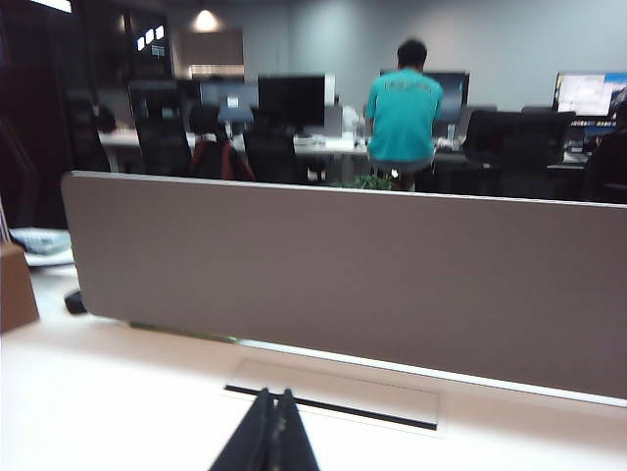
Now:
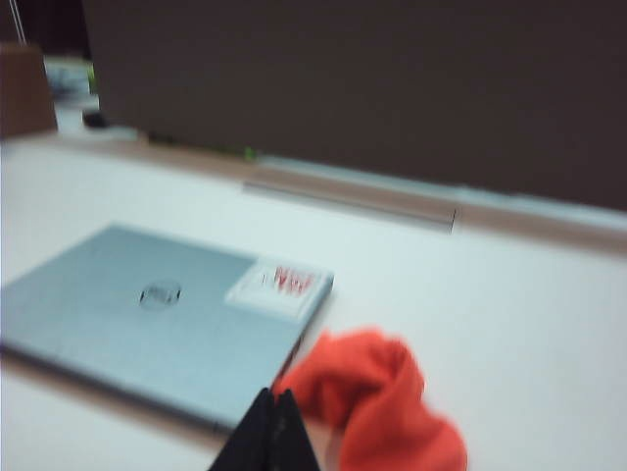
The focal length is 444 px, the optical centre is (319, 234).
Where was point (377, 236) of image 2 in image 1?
[364, 456]
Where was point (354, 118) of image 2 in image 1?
[331, 309]
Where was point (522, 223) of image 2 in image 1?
[506, 414]
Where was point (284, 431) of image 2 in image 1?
on the gripper
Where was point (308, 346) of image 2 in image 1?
out of view
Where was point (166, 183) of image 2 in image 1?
[148, 394]
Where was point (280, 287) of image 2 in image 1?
out of view
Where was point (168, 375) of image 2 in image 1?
out of view
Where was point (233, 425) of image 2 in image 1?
out of view
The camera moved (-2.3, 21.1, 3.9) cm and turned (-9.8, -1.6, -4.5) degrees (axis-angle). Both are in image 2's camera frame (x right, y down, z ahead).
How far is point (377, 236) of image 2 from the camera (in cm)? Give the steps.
Match in image 1: (364, 456)
Lens distortion: small
Without the rotation = (364, 456) rotated by (9.8, 1.6, 4.5) degrees = (360, 371)
Disparity in y = 371 − 236 = 135 px
Pixels from centre = 371 − 234 = 137 px
Depth = (focal length × move down − pixels from centre × move ahead) / disparity = (444 × 21.1 − 137 × 3.9) / 135 = (9368.4 − 534.3) / 135 = 8834.1 / 135 = 65.4 cm
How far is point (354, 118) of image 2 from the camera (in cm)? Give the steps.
Match in image 1: (331, 309)
Lens distortion: small
Without the rotation = (331, 309) rotated by (9.8, 1.6, 4.5) degrees = (340, 234)
Disparity in y = 234 − 118 = 116 px
Pixels from centre = 234 − 234 = 0 px
Depth = (focal length × move down − pixels from centre × move ahead) / disparity = (444 × 21.1 − 0 × 3.9) / 116 = (9368.4 − 0) / 116 = 9368.4 / 116 = 80.8 cm
